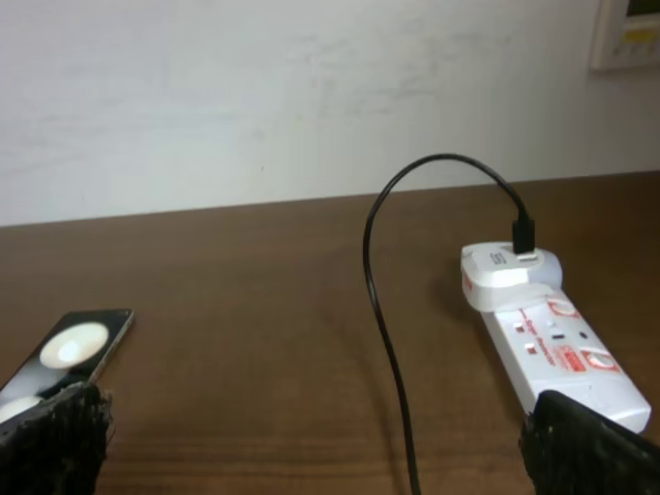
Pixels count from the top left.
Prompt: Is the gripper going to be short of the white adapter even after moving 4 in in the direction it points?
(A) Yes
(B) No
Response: (A)

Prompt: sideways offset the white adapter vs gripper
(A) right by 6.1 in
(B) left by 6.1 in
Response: (A)

